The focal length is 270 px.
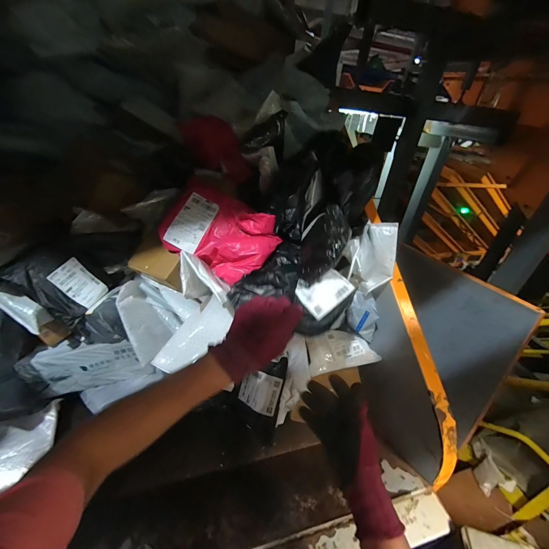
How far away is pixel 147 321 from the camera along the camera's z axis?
63.3cm

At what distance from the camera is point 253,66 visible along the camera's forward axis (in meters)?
0.808

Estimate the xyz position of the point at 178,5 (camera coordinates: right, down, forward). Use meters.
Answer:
(-0.242, -0.677, 0.687)

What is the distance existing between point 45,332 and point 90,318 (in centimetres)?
15.8

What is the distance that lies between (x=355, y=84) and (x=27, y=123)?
5.022 feet

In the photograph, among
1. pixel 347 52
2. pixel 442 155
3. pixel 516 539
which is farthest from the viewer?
pixel 442 155

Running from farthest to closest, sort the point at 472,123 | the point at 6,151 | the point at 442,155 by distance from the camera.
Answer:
the point at 442,155 → the point at 472,123 → the point at 6,151

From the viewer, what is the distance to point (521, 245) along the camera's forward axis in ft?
3.468

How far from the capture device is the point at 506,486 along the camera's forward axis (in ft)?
3.973

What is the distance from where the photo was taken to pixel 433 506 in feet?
1.720

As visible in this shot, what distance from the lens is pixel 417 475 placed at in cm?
57.8

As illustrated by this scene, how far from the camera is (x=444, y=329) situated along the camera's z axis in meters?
1.331

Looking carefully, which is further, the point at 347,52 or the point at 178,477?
the point at 347,52

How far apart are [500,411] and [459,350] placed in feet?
1.043

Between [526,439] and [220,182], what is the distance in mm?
1580

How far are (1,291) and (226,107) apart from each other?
738 millimetres

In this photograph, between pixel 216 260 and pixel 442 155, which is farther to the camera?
pixel 442 155

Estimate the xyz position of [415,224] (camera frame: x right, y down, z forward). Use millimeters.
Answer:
(1340, -475, 2599)

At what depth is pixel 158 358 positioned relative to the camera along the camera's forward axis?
0.524 metres

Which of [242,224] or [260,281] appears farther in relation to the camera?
[242,224]

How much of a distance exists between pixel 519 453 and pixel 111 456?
1700mm

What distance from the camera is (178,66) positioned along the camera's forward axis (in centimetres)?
82.7

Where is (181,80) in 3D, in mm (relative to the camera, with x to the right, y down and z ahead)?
(-293, -612, 862)
